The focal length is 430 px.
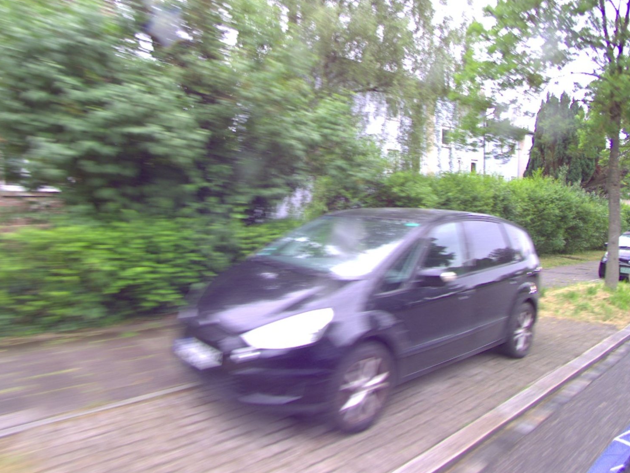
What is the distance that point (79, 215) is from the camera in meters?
5.32

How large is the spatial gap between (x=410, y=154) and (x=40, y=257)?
10509 mm

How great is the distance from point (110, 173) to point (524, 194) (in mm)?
16195

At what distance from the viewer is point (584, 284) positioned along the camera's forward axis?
10.7 meters

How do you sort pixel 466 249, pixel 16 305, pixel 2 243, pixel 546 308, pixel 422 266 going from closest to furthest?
pixel 422 266 → pixel 466 249 → pixel 16 305 → pixel 2 243 → pixel 546 308

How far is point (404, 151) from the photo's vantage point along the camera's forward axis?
13.4 meters

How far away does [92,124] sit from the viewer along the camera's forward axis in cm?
520

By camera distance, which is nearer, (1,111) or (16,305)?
(16,305)

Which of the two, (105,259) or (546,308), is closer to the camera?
(105,259)

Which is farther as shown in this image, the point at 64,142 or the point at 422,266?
the point at 64,142

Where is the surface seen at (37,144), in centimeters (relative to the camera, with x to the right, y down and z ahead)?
(-309, -98, 452)

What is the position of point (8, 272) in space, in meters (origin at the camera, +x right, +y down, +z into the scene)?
(-3.36, 0.38, 4.46)

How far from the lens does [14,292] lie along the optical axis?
472cm

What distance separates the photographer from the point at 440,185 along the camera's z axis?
13129 millimetres

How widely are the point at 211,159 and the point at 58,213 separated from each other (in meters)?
2.35

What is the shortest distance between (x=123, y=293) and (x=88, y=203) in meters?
1.39

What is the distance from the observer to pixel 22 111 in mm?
5528

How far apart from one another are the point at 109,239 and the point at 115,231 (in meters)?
0.11

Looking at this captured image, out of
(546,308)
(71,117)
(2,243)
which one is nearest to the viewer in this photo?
(2,243)

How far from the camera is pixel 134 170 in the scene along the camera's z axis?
20.5 feet

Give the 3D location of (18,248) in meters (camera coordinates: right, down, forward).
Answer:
(-3.44, 0.14, 4.71)

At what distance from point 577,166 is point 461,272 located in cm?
2458

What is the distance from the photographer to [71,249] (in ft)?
15.8
